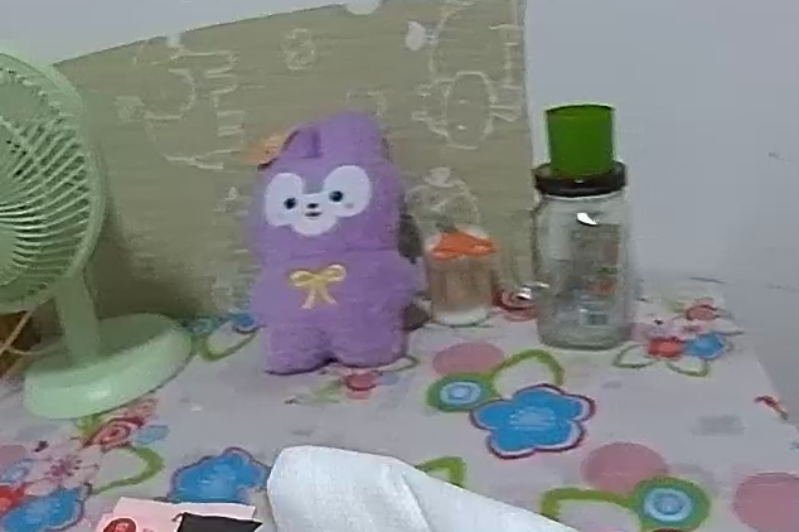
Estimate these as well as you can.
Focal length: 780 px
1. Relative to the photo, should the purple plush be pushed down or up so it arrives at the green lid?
up
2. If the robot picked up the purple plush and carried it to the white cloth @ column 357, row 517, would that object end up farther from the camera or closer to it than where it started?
closer
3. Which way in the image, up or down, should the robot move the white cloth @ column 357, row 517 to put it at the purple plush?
up
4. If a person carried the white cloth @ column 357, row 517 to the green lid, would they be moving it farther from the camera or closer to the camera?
farther
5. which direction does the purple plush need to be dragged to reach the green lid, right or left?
right
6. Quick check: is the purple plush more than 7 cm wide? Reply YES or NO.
YES
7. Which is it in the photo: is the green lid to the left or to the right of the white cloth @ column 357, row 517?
right
